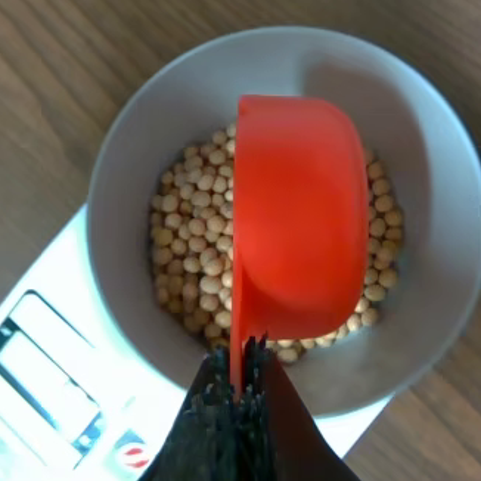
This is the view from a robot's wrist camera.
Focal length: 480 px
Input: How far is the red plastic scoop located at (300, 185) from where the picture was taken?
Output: 112 mm
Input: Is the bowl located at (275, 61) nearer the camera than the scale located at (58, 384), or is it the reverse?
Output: the bowl
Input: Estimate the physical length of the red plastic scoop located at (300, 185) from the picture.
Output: 61 mm
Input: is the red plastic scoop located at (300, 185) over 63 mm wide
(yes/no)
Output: no
